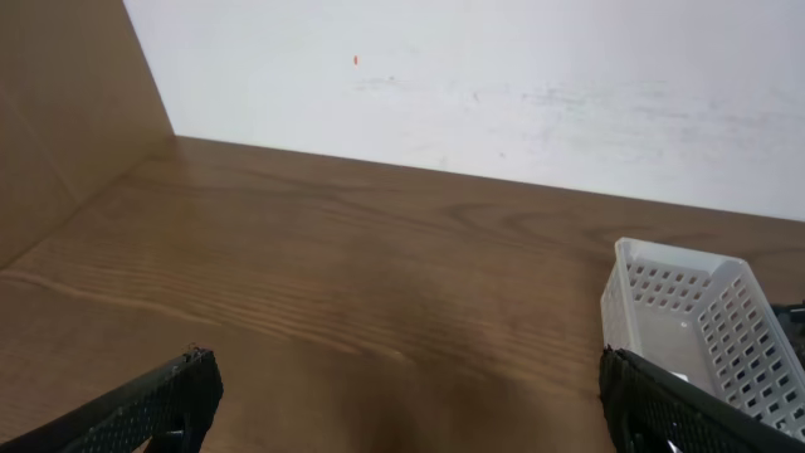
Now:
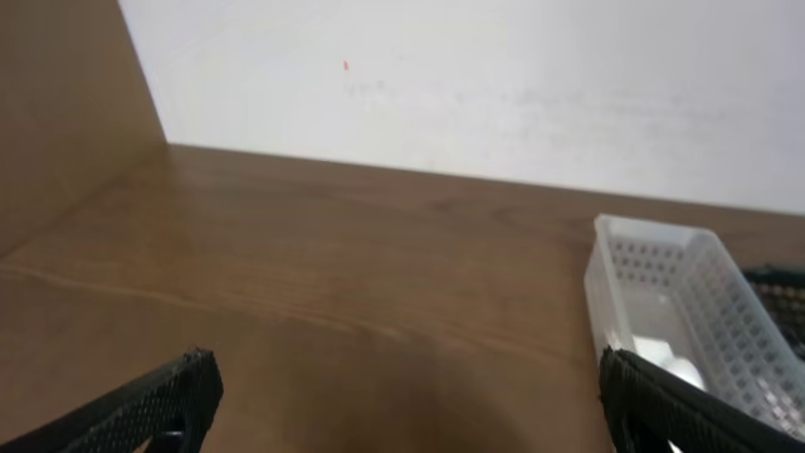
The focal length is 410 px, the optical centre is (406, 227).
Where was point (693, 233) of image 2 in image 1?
[722, 261]
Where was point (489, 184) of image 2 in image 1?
[504, 185]
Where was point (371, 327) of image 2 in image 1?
[375, 349]
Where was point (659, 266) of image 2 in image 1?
[682, 292]
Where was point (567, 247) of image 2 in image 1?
[584, 260]
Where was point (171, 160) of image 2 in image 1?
[179, 154]
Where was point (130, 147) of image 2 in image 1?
[135, 143]
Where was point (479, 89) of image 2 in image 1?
[497, 88]
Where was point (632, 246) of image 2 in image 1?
[654, 270]
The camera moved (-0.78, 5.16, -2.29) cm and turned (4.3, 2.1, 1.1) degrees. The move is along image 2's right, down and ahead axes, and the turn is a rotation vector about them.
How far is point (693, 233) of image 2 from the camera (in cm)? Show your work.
Match in image 1: (722, 261)
Lens distortion: small
Without the rotation = (722, 261) rotated by (-4.3, -2.1, -1.1) degrees = (702, 285)
Shift in y = 285 - 233 = 52 px
Pixels from centre = 285 - 227 = 58 px
Depth = (focal length * move down - pixels from centre * move ahead) / shift = (410 * 5.16 - 58 * (-2.29)) / 52 = (2115.6 - (-132.82)) / 52 = 2248.42 / 52 = 43.2 cm
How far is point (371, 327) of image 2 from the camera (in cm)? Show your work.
Match in image 1: (375, 349)
Lens distortion: small
Without the rotation = (375, 349) rotated by (-4.3, -2.1, -1.1) degrees = (362, 385)
Shift in y = 385 - 327 = 58 px
Pixels from centre = 385 - 227 = 158 px
Depth = (focal length * move down - pixels from centre * move ahead) / shift = (410 * 5.16 - 158 * (-2.29)) / 58 = (2115.6 - (-361.82)) / 58 = 2477.42 / 58 = 42.7 cm
